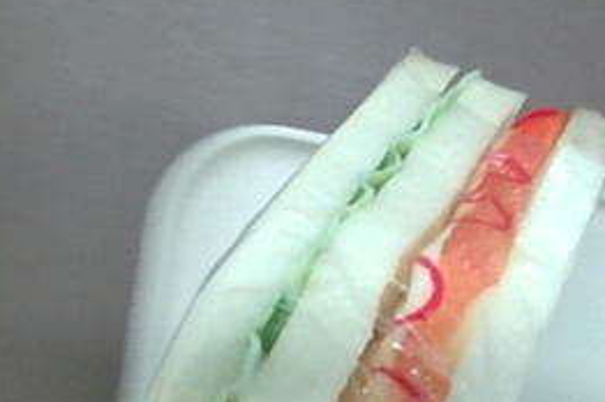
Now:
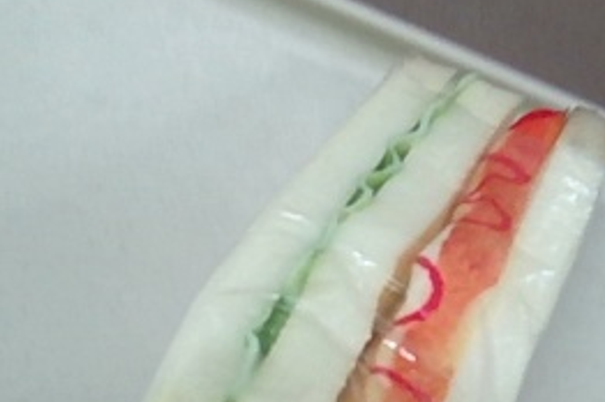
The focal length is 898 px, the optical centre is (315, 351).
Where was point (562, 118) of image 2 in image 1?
moved
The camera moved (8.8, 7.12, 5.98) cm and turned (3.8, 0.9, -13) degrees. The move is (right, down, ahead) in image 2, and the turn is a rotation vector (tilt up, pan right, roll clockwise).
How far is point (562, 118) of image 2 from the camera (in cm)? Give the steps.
Same point in image 1: it moved, so can't triangulate
Depth ≈ 14.9 cm
